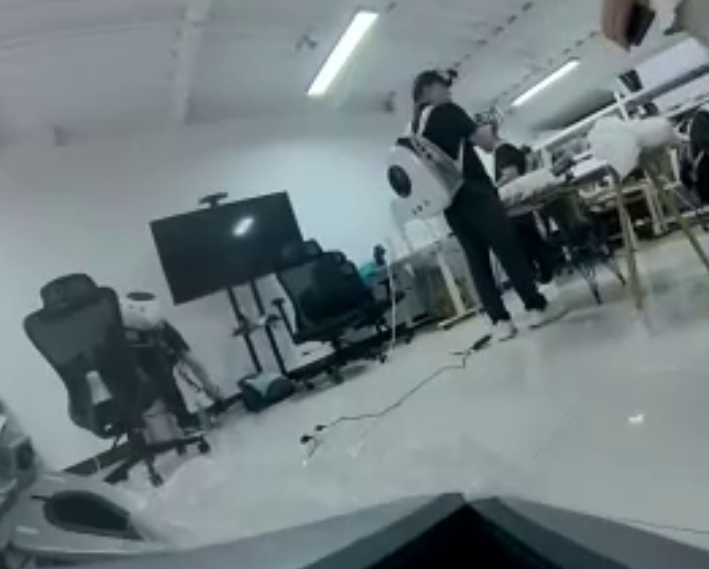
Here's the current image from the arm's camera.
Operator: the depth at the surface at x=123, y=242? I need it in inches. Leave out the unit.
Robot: 140.4
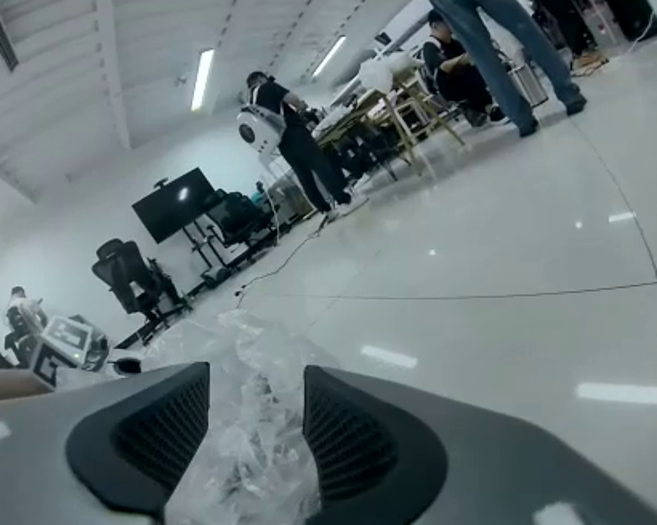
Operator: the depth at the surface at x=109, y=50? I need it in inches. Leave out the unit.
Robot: 48.1
